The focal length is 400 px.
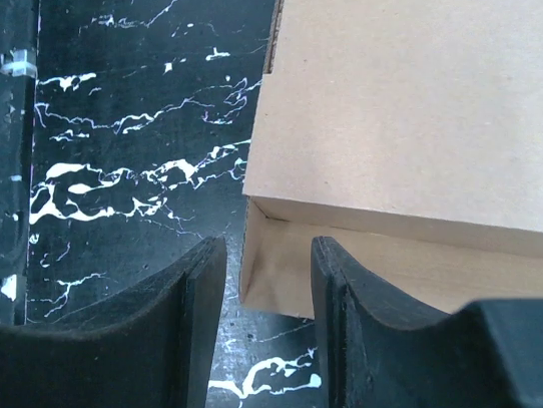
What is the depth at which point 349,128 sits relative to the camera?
0.179 m

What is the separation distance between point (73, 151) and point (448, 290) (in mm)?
250

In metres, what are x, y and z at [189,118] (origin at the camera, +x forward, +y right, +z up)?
(0.260, -0.053, 0.056)

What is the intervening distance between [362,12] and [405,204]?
0.319 ft

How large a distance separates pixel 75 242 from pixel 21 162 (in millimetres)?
73

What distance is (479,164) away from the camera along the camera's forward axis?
0.168 meters

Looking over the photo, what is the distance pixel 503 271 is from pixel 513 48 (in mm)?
115

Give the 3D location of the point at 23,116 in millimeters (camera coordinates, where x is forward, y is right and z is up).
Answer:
(281, -174, 61)

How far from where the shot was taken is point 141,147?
10.26 inches

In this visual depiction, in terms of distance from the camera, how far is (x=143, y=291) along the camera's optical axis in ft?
0.298

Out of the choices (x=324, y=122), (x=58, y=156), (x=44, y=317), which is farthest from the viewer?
(x=58, y=156)

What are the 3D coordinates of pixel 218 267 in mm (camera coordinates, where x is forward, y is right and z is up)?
(126, -17, -20)

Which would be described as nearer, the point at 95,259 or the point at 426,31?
the point at 426,31

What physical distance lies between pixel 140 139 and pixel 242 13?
0.111 metres

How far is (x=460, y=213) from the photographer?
165 millimetres

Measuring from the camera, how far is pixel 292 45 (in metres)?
0.191

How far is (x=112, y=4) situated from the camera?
0.286 metres

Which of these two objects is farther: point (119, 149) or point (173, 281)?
point (119, 149)

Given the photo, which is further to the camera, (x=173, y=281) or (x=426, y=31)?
(x=426, y=31)

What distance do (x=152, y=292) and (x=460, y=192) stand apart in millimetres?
136

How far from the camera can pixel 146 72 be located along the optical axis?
0.890ft

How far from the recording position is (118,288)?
24.4 centimetres

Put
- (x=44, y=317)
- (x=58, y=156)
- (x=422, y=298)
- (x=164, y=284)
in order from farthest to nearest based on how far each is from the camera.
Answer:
(x=58, y=156) > (x=44, y=317) > (x=422, y=298) > (x=164, y=284)
